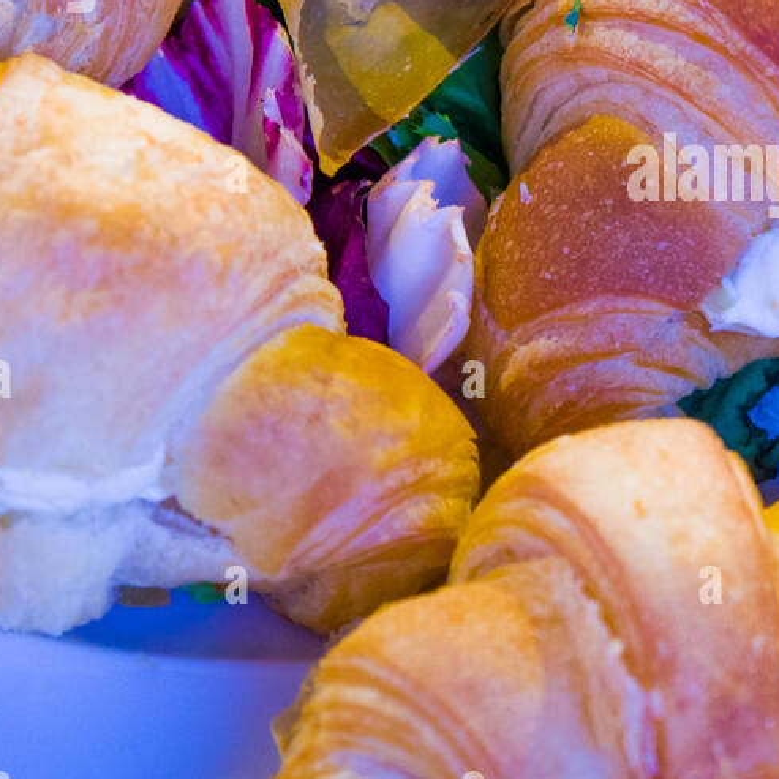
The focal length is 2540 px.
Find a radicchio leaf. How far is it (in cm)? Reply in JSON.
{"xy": [234, 78], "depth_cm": 33.1}
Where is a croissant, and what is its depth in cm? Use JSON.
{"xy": [658, 703], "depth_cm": 27.5}
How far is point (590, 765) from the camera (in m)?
0.278
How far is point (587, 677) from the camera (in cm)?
27.8
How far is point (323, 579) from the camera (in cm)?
30.2
